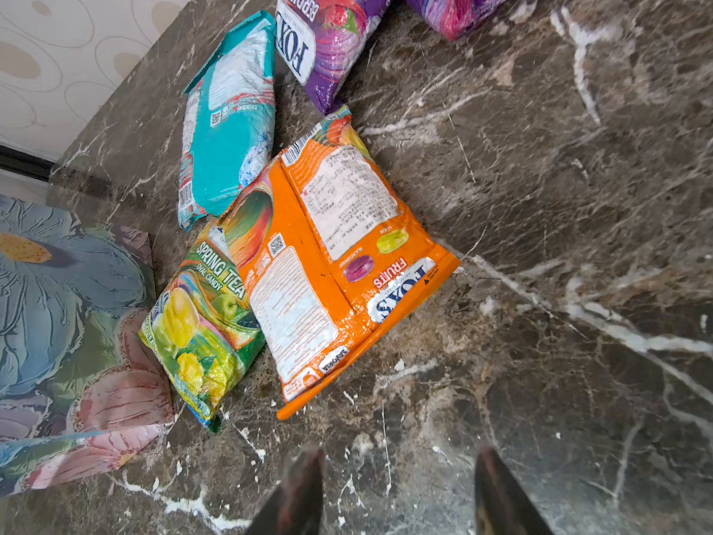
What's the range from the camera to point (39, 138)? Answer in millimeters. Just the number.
708
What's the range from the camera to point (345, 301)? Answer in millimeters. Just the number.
188
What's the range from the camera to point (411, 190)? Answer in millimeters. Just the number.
214
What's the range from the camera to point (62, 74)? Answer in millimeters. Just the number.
598
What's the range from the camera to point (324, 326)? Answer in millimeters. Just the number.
196
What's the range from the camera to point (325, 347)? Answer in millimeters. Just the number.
196
